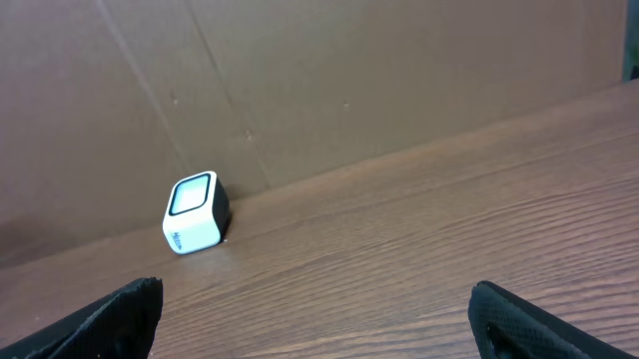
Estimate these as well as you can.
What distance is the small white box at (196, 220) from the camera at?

505 mm.

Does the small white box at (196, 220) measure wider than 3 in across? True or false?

True.

